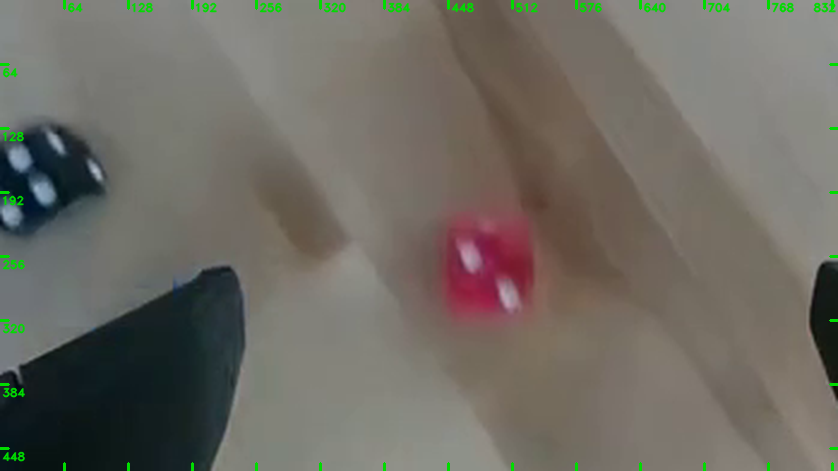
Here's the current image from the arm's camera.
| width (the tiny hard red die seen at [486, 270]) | 1.5 cm |
